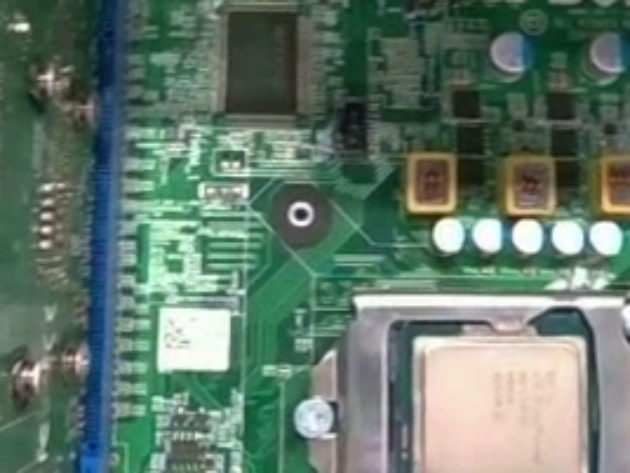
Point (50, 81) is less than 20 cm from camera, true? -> Yep
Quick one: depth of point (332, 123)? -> Approximately 17.6 cm.
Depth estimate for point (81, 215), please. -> Maybe 15.9 cm.
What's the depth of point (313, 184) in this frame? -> Roughly 17.9 cm from the viewpoint.
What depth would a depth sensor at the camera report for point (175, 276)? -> Somewhere near 17.8 cm.
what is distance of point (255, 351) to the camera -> The camera is 17.7 cm from point (255, 351).
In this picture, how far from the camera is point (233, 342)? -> The camera is 17.8 cm from point (233, 342).
